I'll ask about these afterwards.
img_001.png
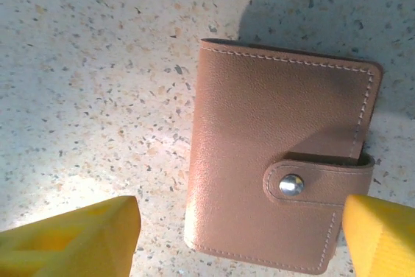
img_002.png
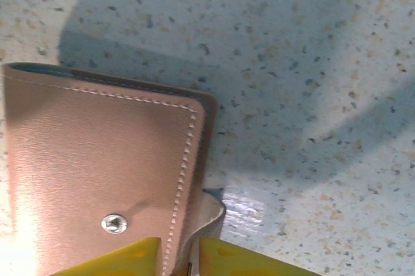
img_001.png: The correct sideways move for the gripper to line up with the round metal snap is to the right.
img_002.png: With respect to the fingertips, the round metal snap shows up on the left side of the frame.
